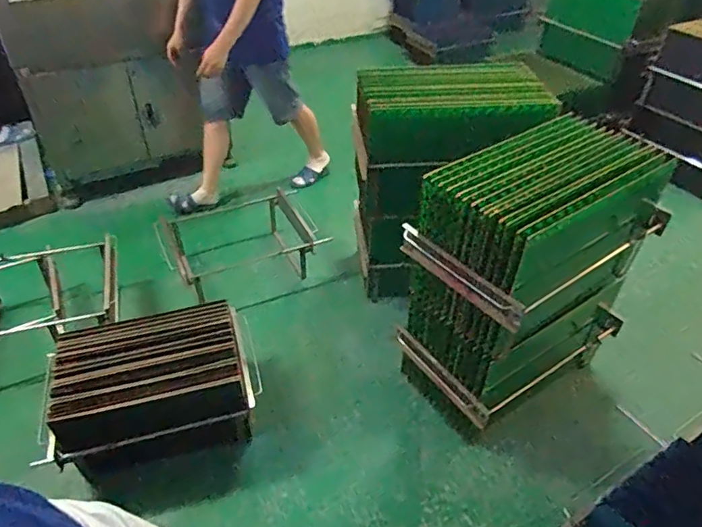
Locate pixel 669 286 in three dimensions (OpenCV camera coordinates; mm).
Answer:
(1256, 92, 2080)

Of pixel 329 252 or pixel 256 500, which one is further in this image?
pixel 329 252

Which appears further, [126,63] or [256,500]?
[126,63]

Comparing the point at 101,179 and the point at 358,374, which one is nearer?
the point at 358,374

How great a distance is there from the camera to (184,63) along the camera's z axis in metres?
2.347

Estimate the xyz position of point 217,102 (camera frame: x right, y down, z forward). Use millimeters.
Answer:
(-653, -789, 2529)

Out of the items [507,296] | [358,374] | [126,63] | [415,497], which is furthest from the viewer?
[126,63]

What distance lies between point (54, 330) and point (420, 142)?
4.670ft

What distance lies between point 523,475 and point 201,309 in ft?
3.691

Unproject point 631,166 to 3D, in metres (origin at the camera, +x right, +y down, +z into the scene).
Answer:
(0.710, -0.246, 1.339)

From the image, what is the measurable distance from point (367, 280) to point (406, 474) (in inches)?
31.01

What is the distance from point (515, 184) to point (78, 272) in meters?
1.715

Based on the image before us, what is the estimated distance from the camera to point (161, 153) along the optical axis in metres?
2.657

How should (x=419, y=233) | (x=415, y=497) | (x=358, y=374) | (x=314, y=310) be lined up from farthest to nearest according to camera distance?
1. (x=314, y=310)
2. (x=358, y=374)
3. (x=415, y=497)
4. (x=419, y=233)

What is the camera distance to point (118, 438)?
141.7cm

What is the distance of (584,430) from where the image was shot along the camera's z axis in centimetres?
190.8

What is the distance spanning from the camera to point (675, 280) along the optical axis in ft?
6.991

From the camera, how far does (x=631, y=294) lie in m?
2.070

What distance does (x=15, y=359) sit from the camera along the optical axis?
1834 millimetres

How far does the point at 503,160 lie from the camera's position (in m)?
1.374

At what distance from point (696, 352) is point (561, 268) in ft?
2.853

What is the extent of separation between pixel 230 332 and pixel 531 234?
917mm

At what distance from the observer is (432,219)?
1.335 m
